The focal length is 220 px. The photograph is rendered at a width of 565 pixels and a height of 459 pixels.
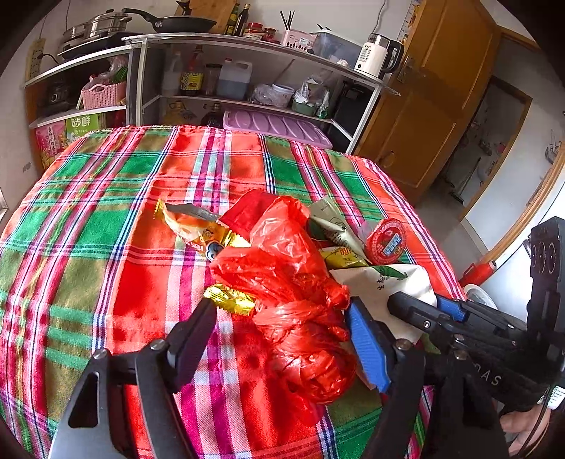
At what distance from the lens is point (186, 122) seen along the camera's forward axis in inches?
39.03

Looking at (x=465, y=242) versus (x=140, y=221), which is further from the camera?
(x=465, y=242)

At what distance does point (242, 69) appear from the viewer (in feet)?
2.642

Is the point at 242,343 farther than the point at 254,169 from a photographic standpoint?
No

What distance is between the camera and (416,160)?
117.7cm

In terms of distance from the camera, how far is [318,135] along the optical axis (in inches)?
40.60

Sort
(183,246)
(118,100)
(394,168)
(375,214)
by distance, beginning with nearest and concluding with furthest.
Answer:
(183,246), (375,214), (118,100), (394,168)

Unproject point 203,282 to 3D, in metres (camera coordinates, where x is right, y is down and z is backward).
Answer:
(-0.051, 0.027, -0.140)

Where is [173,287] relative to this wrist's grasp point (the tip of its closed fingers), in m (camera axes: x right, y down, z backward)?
(-0.070, -0.005, 0.000)

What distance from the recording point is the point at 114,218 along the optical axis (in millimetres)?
151

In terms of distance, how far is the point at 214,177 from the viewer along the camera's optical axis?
0.715ft

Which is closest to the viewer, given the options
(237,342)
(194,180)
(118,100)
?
(237,342)

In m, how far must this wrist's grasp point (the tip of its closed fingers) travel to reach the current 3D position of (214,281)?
0.047

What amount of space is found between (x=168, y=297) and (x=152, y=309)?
0.014 meters

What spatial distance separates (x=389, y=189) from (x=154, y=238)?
0.363m

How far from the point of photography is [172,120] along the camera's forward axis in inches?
37.59

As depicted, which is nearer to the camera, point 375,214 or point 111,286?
point 111,286

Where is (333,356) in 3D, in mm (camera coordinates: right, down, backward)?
(23, 48, -81)

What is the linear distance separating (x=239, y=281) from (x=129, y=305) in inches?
3.21

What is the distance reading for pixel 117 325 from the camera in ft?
0.323

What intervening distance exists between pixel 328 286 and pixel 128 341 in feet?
0.390

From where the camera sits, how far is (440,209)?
1888 millimetres

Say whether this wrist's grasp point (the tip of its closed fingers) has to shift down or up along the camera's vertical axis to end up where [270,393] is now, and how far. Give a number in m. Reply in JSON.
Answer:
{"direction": "down", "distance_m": 0.053}

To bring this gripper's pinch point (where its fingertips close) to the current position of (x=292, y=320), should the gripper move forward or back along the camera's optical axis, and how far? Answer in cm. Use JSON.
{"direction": "back", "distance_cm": 4.6}

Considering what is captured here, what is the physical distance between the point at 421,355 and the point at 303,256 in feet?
0.223

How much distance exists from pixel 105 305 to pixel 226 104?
1170mm

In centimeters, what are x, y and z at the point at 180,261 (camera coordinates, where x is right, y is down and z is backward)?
(-7.1, 1.4, -14.6)
